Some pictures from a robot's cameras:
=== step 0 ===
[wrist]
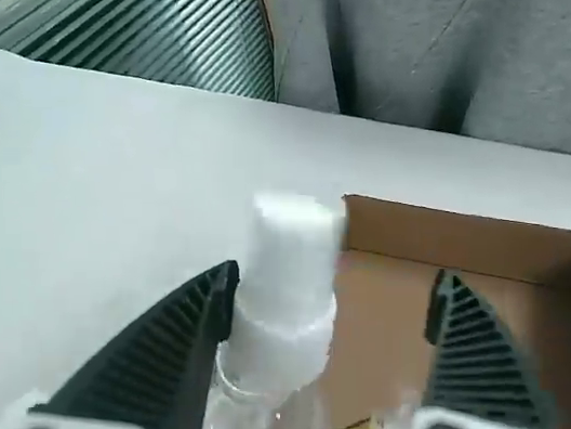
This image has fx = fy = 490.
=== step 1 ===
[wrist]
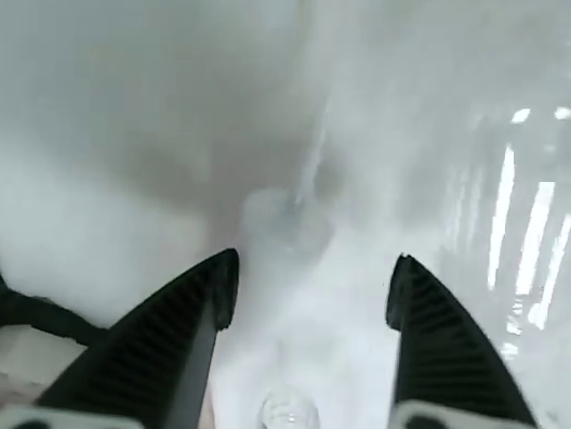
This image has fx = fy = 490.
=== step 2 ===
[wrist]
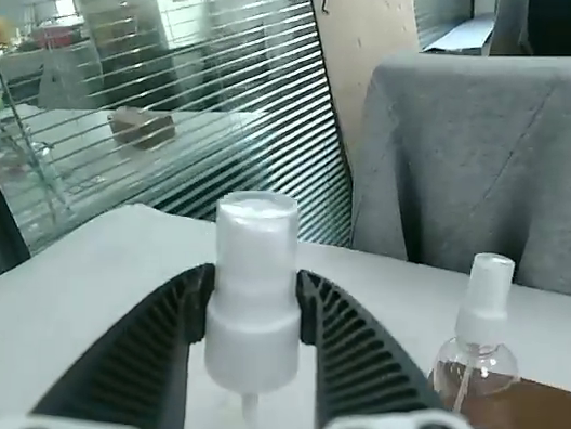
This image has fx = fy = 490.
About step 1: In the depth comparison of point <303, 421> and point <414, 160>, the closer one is point <414, 160>.
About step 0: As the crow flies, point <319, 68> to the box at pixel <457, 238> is 9.4 inches.
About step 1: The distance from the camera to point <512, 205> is 5.2 inches.
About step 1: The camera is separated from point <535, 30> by 4.4 inches.
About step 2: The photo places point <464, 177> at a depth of 19.0 inches.
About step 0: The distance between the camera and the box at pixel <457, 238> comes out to 12.6 inches.
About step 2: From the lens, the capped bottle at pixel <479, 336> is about 9.7 inches away.
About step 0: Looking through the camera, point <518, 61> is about 14.5 inches away.
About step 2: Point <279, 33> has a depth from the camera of 45.0 inches.
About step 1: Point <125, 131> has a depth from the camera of 4.9 inches.
